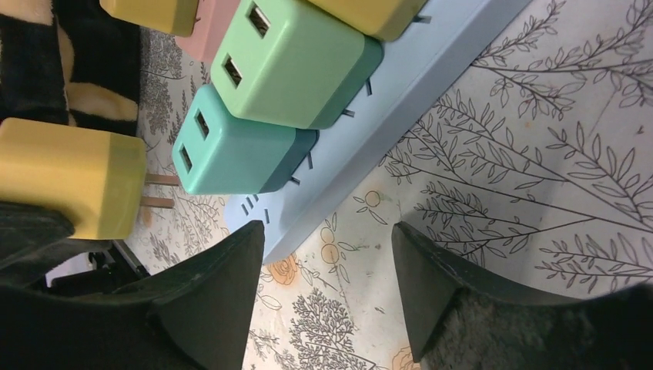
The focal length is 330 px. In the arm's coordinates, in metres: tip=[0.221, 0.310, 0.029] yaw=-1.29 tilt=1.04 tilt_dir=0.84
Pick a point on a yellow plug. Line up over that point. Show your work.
Yellow plug: at (71, 167)
Where the gripper would land: (360, 223)
Offset right in the picture ≈ -0.044 m
Offset up in the picture ≈ 0.027 m
Picture right, in the arm's axes = (cos(yaw), sin(yaw)) = (cos(-1.29), sin(-1.29)) = (0.277, -0.961)
Picture up, in the arm's axes = (-sin(yaw), cos(yaw)) = (0.961, 0.277)
Move = offset right · picture right + offset up · picture up = -0.044 · (0.277, -0.961) + 0.027 · (0.961, 0.277) = (0.014, 0.050) m
Target = tip + move = (0.221, 0.310) + (0.014, 0.050) = (0.235, 0.360) m
Distance to move = √(0.014² + 0.050²) = 0.052 m
Already lined up (within 0.02 m)? 0.052 ≥ 0.02, so no
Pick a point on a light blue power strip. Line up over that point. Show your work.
Light blue power strip: at (429, 57)
Where the gripper would land: (360, 223)
Offset right in the picture ≈ 0.049 m
Offset up in the picture ≈ 0.063 m
Picture right, in the arm's axes = (cos(yaw), sin(yaw)) = (cos(-1.29), sin(-1.29)) = (0.277, -0.961)
Picture up, in the arm's axes = (-sin(yaw), cos(yaw)) = (0.961, 0.277)
Move = offset right · picture right + offset up · picture up = 0.049 · (0.277, -0.961) + 0.063 · (0.961, 0.277) = (0.074, -0.030) m
Target = tip + move = (0.221, 0.310) + (0.074, -0.030) = (0.295, 0.280) m
Distance to move = √(0.074² + (-0.030)²) = 0.080 m
Already lined up (within 0.02 m)? 0.080 ≥ 0.02, so no
